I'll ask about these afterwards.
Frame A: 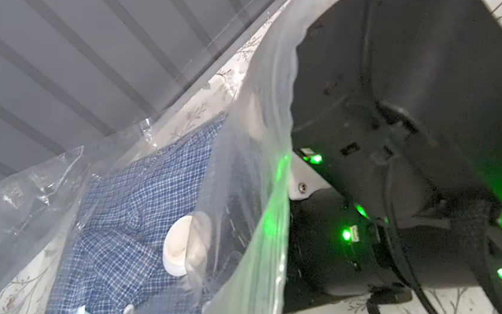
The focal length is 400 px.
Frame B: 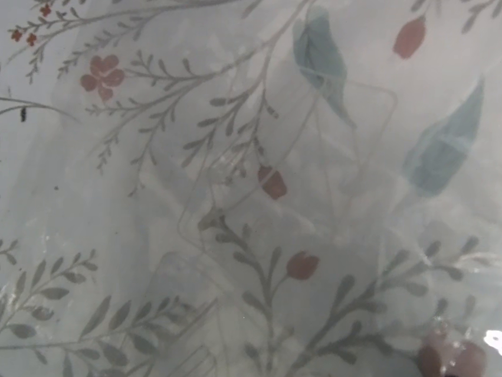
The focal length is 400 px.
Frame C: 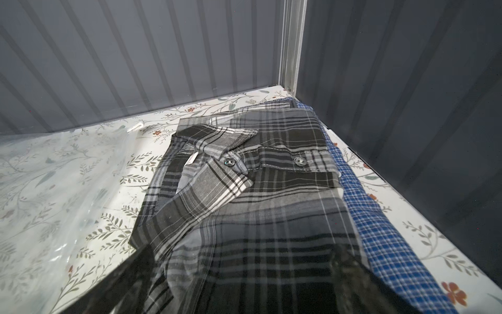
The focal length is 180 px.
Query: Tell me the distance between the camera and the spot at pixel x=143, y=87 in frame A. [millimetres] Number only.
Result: 517
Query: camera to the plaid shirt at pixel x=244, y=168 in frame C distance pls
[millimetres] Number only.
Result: 222
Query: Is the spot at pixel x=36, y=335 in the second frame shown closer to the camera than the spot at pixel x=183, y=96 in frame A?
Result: yes
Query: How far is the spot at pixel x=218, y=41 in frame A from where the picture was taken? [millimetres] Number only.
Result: 533
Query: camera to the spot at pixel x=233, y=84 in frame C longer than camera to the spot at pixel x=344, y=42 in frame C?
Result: yes
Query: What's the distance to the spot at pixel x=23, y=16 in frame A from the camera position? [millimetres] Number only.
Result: 415
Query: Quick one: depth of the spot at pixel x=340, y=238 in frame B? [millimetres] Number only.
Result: 106
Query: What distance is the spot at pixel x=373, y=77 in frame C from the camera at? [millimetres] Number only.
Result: 279
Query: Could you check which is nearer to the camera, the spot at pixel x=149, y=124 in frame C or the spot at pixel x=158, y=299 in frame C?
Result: spot at pixel x=158, y=299 in frame C
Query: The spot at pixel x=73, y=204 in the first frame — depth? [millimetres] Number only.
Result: 508
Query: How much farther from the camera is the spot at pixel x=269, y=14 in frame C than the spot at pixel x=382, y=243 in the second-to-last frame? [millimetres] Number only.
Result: 294
